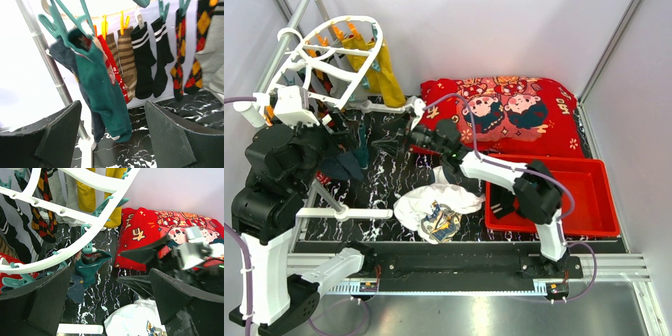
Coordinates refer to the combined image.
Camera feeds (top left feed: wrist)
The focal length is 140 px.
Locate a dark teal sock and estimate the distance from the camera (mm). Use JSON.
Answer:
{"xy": [105, 94], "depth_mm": 201}

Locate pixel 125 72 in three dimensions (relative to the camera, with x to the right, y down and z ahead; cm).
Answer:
(4.1, -4.5, 46.6)

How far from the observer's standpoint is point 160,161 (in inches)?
3.96

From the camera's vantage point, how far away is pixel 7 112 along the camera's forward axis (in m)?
0.591

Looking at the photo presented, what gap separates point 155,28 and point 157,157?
373 mm

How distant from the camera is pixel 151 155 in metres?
0.404

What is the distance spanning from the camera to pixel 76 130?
0.439 ft

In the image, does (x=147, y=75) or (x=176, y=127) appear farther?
(x=147, y=75)

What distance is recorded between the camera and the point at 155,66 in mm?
509

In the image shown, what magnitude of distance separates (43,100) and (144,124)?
42.7 centimetres

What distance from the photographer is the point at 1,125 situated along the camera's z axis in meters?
0.622

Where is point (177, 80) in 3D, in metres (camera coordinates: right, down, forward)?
(0.231, -0.018, 0.493)

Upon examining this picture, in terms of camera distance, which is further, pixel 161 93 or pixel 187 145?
pixel 161 93

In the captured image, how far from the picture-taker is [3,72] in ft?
1.632

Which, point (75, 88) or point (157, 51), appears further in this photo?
point (75, 88)

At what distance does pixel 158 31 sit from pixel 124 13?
11.5 centimetres

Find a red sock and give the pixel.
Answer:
[119, 80]

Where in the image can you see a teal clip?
(63, 24)

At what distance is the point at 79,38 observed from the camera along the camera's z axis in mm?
171

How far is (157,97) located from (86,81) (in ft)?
1.511
